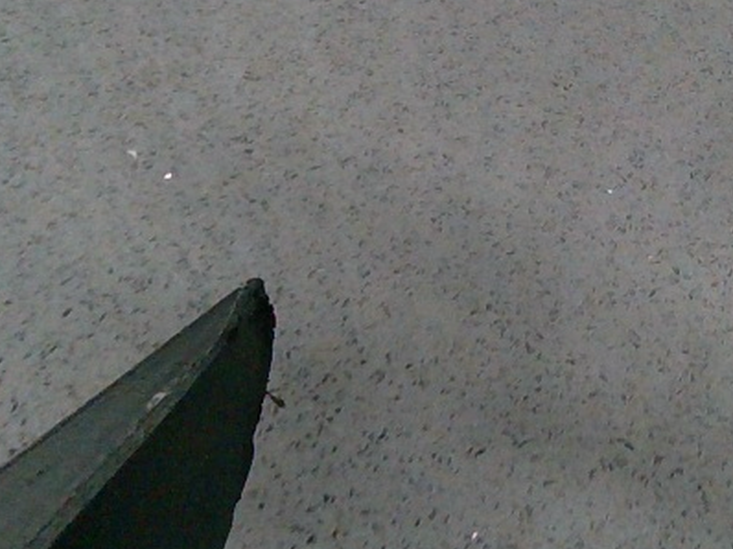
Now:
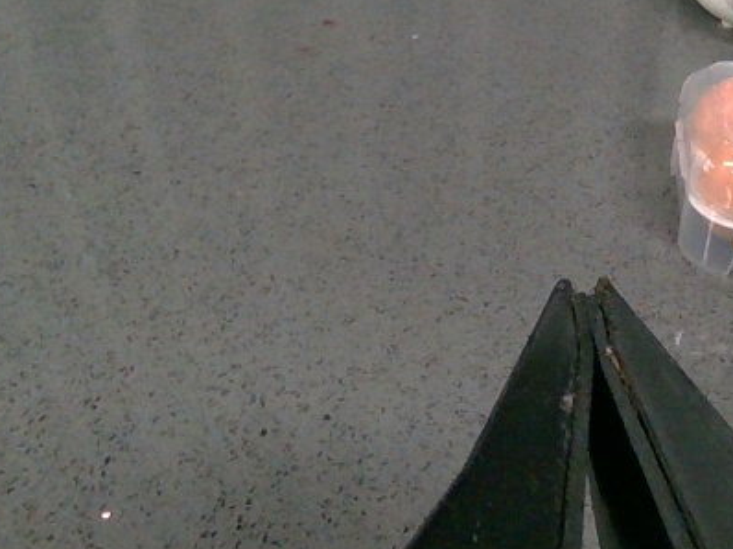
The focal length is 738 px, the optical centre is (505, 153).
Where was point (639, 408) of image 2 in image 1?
on the gripper
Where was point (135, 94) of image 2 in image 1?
[260, 23]
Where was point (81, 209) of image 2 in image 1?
[178, 198]
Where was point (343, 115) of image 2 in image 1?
[503, 92]
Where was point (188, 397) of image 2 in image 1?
[264, 536]
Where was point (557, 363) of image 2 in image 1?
on the gripper
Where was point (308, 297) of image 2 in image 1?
[426, 398]
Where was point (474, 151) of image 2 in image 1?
[665, 182]
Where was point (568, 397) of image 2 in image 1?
on the gripper
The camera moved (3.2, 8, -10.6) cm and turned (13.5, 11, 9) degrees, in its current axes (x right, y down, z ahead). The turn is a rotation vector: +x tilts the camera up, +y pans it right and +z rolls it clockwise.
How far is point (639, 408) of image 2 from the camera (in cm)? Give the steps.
Same point in image 1: it moves with the camera, so can't triangulate
Depth ≈ 7.3 cm
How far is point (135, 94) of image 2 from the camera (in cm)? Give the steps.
Same point in image 1: (260, 23)
Lens distortion: small
Without the rotation = (260, 23) rotated by (-13.5, -11, -9) degrees = (87, 249)
Shift in y = 249 − 94 = 155 px
Pixels from centre = 249 − 153 = 96 px
Depth = (focal length × move down − pixels from centre × move ahead) / shift = (738 × 8 − 96 × (-10.6)) / 155 = (5904 − (-1017.6)) / 155 = 6921.6 / 155 = 44.7 cm
